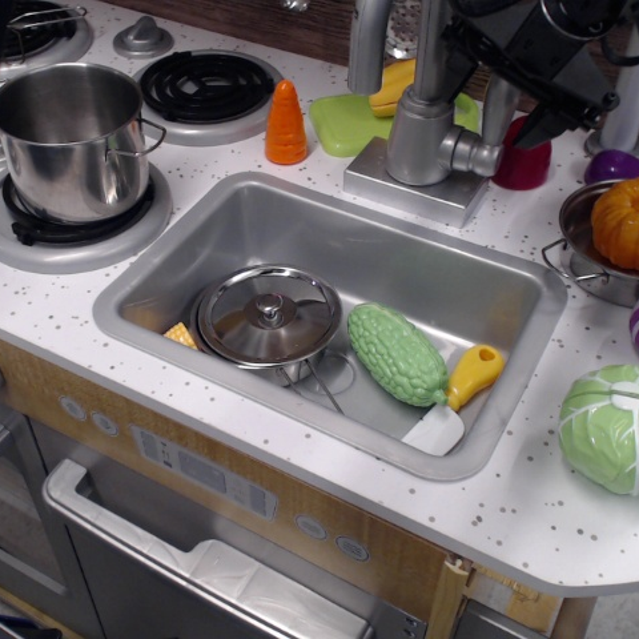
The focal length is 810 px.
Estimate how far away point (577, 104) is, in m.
0.463
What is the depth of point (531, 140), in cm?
50.6
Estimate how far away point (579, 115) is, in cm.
46.3
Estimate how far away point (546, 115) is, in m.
0.486
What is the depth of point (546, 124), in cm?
48.0
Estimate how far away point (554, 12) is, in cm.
40.4
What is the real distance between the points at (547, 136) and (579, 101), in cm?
3.4
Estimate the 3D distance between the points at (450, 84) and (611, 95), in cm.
9.6
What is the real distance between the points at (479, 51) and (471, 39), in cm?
0.9
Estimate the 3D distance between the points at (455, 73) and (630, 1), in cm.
12.9
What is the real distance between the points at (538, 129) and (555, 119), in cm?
2.0
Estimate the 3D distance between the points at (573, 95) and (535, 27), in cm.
6.8
